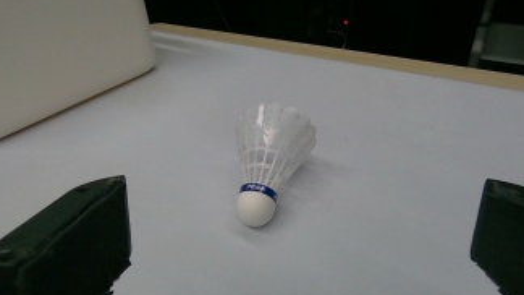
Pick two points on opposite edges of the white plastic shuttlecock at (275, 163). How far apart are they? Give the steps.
Real size ~ 7.0 cm
Opposite edges: (275, 104), (275, 206)
Apparent size = 206 - 104 = 102 px
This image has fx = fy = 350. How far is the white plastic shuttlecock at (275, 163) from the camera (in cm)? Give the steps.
Depth = focal length * real size / apparent size = 350 * 7.0 / 102 = 24.0 cm
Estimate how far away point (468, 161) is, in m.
0.26
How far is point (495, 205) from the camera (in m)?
0.08
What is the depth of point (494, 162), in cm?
25.4
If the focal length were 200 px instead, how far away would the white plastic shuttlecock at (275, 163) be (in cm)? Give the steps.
Depth = focal length * real size / apparent size = 200 * 7.0 / 102 = 13.7 cm
